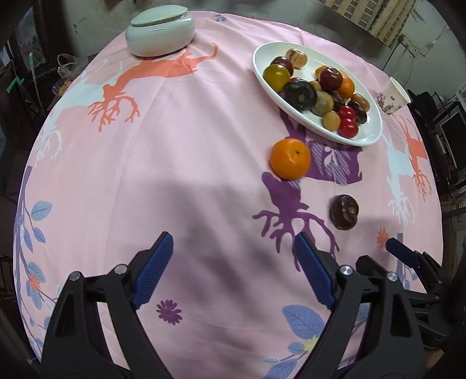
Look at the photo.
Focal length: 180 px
The white oval plate at (365, 135) sits 22.8 centimeters from the camera.
For the orange mandarin at (290, 159), the width is 4.5 centimeters.
The depth of the dark brown round fruit at (344, 212) is 16.8 centimeters.
